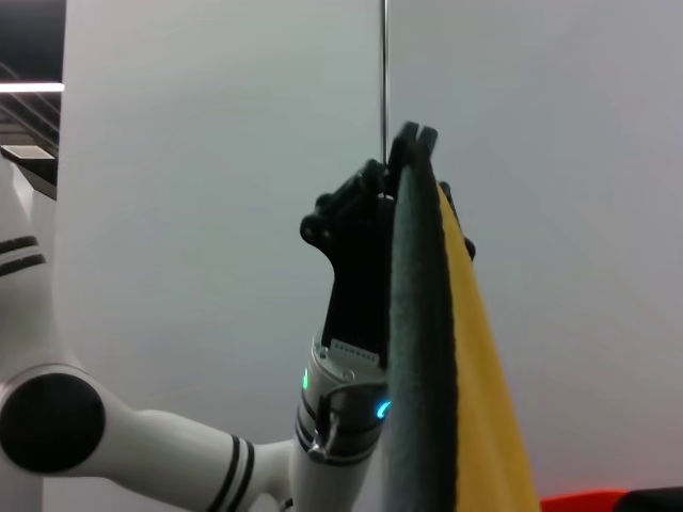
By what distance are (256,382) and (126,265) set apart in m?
0.197

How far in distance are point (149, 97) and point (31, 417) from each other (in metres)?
0.468

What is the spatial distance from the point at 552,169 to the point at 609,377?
0.757 ft

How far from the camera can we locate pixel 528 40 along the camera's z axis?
0.734 metres

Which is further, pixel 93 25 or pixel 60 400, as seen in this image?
pixel 93 25

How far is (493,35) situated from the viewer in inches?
29.02

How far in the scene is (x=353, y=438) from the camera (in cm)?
38.1

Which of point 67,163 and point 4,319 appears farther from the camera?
point 67,163

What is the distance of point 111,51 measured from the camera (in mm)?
762

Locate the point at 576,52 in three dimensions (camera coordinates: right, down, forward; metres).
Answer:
(0.255, -0.230, 0.730)

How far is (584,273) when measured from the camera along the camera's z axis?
0.699 metres

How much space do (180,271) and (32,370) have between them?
0.334 metres

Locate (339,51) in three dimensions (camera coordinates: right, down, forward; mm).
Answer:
(-10, -237, 744)

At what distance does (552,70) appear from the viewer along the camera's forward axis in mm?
729

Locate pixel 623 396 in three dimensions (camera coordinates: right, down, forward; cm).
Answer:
(28.7, 14.5, 68.0)

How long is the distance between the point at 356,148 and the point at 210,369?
0.293m

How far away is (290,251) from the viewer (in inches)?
28.28

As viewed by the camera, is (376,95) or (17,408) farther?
(376,95)

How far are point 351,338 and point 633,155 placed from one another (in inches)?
19.81

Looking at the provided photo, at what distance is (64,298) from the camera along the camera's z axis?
2.364ft

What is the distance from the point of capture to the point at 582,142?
718mm
